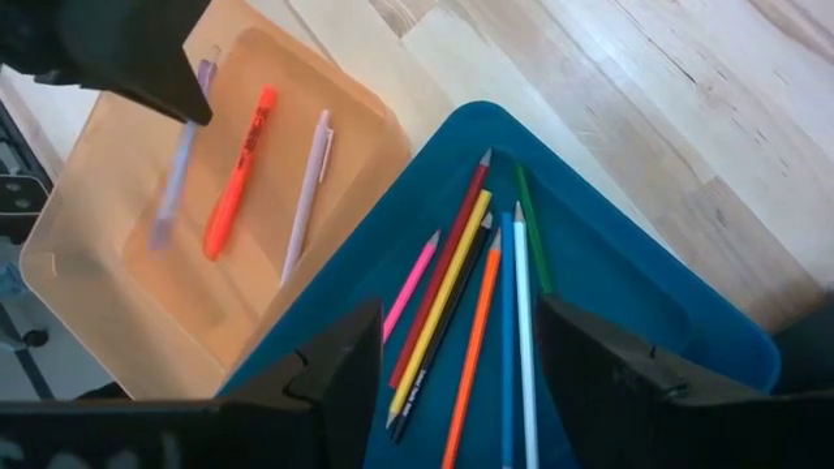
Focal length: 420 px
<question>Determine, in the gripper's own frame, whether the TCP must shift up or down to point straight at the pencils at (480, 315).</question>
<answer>Down</answer>
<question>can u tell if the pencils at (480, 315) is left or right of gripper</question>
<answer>Right</answer>
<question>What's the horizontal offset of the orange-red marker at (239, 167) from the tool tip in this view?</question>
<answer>Left by 145 mm</answer>
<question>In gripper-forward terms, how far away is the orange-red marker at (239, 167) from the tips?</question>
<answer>221 mm</answer>
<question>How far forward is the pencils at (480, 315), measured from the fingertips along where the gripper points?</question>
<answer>137 mm</answer>
